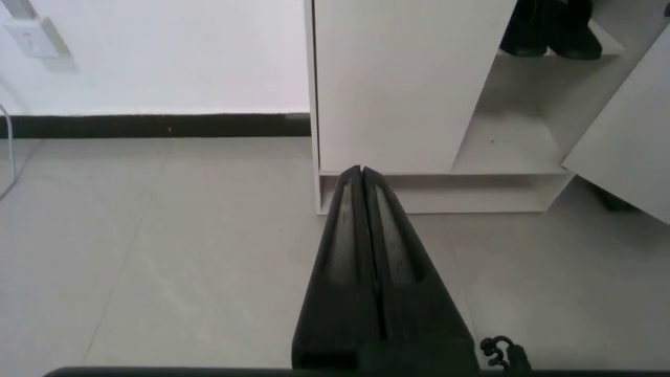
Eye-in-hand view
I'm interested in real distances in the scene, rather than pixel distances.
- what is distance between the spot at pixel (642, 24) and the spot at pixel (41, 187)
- About 104.0 cm
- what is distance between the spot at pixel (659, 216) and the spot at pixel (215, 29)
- About 78.6 cm
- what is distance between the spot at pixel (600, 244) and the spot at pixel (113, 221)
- About 92.4 cm
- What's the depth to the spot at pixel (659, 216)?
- About 51.0 cm
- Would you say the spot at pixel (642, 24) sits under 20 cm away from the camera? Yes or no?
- No
